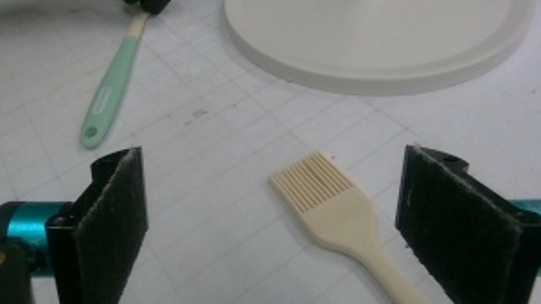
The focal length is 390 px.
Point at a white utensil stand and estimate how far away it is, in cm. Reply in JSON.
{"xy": [362, 18], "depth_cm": 25.8}
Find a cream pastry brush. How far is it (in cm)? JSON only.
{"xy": [333, 207], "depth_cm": 17.3}
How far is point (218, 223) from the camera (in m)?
0.186
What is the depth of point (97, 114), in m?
0.236
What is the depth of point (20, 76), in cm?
28.8
